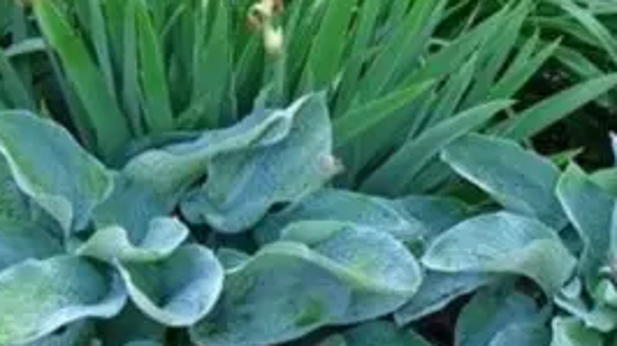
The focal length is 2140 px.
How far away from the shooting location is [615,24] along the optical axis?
3.31 metres

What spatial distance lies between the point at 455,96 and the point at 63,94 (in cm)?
53

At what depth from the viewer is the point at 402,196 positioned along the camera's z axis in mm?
2815

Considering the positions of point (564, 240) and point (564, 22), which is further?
point (564, 22)

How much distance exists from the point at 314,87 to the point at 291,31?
8 centimetres

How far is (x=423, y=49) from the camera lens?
2.89 m

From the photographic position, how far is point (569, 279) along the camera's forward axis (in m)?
2.62

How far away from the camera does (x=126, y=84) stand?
8.87 feet

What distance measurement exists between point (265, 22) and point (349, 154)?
0.83 ft

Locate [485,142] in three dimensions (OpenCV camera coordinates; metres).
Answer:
(0.23, -0.04, 2.74)

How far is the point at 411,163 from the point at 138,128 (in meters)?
0.36

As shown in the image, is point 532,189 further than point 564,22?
No

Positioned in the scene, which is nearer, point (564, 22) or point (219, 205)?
point (219, 205)

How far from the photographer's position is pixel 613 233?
2.61m

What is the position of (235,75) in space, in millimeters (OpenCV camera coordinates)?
(-93, -125, 2752)

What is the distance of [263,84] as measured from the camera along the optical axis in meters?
2.78

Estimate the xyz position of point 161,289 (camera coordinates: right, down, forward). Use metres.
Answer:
(-0.17, 0.13, 2.52)

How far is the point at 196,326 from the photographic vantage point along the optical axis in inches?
100

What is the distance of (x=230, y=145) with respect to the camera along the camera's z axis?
2.56m

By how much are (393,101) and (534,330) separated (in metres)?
0.33

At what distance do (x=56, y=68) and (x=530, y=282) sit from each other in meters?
0.68
